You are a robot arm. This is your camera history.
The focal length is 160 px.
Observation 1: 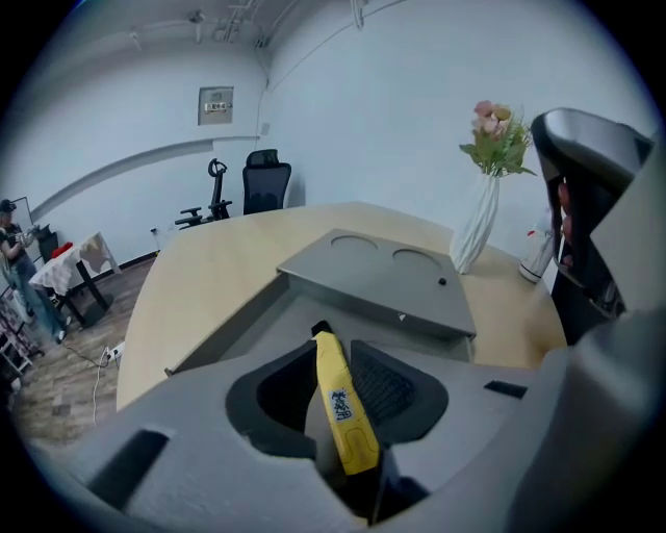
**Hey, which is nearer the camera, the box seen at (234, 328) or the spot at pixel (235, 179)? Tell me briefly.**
That would be the box seen at (234, 328).

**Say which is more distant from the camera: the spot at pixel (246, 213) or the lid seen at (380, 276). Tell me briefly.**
That's the spot at pixel (246, 213).

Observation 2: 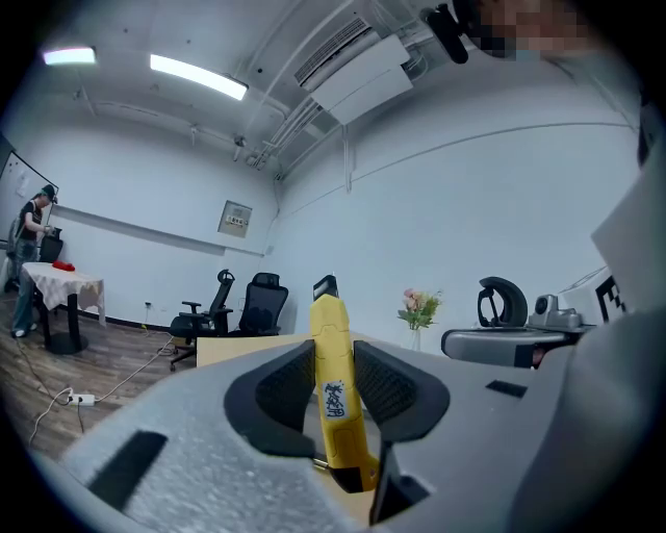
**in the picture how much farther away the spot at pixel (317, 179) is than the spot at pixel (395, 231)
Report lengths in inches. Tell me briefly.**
It's 35.4 inches farther away.

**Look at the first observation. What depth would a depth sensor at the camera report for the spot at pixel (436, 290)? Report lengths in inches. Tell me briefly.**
Roughly 6.8 inches.

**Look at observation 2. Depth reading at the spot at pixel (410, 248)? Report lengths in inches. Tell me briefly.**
It's about 38.4 inches away.

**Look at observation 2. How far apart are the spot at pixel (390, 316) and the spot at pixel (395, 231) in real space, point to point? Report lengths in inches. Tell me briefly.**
23.6 inches or so.

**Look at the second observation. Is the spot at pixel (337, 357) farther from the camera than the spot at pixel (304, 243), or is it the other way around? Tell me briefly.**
The spot at pixel (304, 243) is the more distant one.

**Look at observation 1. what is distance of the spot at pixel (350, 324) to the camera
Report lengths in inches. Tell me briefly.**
The depth is 7.0 inches.

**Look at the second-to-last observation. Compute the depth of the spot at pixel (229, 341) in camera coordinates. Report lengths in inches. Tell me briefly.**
Looks like 5.7 inches.

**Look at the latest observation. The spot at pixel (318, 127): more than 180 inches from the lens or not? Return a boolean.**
false

